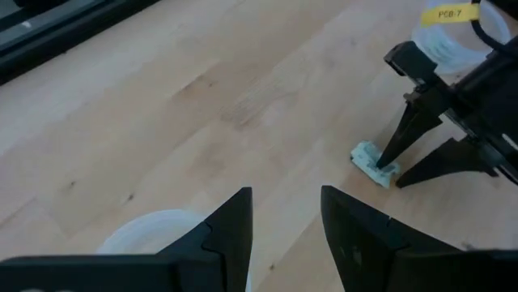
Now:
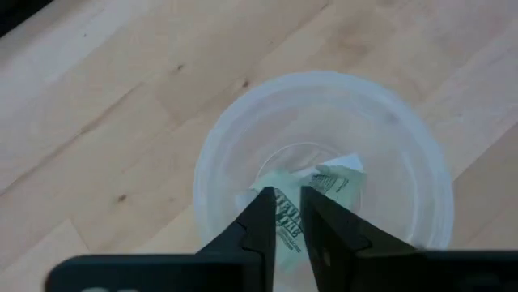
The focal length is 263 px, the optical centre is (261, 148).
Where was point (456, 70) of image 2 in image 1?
[284, 178]
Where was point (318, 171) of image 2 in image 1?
hidden
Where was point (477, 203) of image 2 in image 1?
[297, 274]
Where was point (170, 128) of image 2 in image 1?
[61, 240]
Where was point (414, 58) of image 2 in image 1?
[258, 171]
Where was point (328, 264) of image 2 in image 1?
on the gripper
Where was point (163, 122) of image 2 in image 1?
[55, 235]
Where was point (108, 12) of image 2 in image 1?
[1, 132]
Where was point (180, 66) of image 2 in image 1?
[73, 183]
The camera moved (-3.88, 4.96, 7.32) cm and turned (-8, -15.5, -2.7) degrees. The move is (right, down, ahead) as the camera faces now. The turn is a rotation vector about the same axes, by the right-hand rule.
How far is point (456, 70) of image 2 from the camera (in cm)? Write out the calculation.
In image 1: (284, 178)
Lens distortion: small
Without the rotation = (284, 178) rotated by (8, 15.5, 2.7) degrees = (358, 145)
Parallax in x = 358 - 456 = -98 px
Pixels from centre = 358 - 261 = 97 px
Depth = (focal length * move right - pixels from centre * move ahead) / parallax = (263 * (-3.88) - 97 * 7.32) / (-98) = (-1020.44 - 710.04) / (-98) = -1730.48 / (-98) = 17.7 cm
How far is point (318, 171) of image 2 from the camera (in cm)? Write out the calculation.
In image 1: hidden, so can't triangulate
Depth by eye ~ 16.2 cm
